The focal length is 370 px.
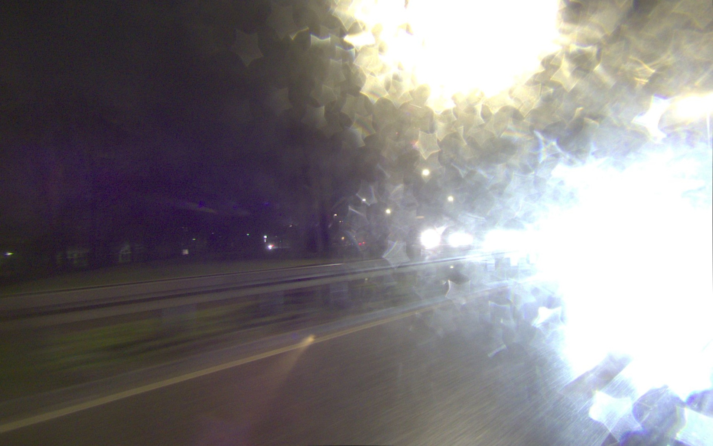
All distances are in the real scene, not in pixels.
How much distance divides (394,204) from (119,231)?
51.8m

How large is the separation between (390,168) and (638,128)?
75.1m

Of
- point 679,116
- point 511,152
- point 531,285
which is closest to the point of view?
point 531,285

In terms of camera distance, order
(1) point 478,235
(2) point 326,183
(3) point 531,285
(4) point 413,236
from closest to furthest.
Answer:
(3) point 531,285 < (2) point 326,183 < (1) point 478,235 < (4) point 413,236

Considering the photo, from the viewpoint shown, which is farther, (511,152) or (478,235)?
(511,152)

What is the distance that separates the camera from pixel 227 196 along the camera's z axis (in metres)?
64.8

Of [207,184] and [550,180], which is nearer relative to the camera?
[550,180]

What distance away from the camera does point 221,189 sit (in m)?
66.0

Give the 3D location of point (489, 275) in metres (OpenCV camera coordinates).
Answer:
(3.33, 1.33, 8.91)

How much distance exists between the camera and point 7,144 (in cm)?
5790

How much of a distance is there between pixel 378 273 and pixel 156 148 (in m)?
71.9

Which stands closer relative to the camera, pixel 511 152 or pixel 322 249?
pixel 322 249

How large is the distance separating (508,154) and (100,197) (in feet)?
246

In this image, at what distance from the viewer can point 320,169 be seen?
22672 millimetres

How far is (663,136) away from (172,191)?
269 ft

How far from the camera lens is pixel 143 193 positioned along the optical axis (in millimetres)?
56818

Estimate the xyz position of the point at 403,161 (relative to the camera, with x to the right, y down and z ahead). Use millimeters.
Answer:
(1233, -1324, 8818)

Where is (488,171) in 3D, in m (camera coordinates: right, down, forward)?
(9.91, -3.29, 26.60)

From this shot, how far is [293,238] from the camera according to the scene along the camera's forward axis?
21157 mm

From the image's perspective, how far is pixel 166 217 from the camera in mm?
52032

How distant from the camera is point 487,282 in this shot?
8373 millimetres

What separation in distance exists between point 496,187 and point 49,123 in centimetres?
6421

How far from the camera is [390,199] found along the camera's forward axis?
8839mm
